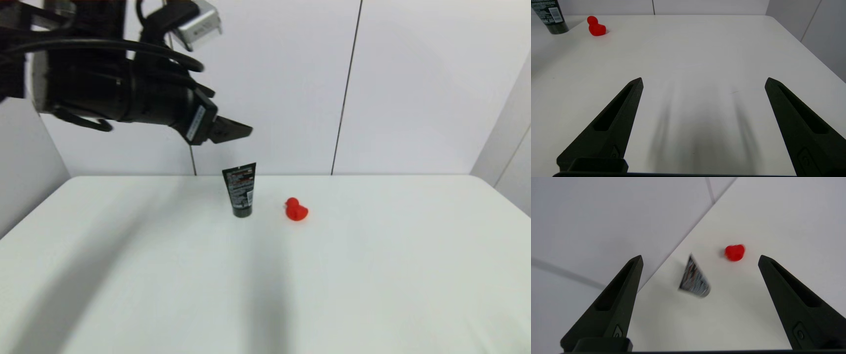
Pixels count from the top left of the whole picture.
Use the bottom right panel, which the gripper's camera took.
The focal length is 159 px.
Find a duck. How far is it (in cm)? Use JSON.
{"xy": [735, 252], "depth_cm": 39.9}
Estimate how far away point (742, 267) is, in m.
0.413
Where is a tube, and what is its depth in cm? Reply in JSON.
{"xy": [694, 278], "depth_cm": 33.0}
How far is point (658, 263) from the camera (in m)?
0.497
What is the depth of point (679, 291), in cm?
44.7
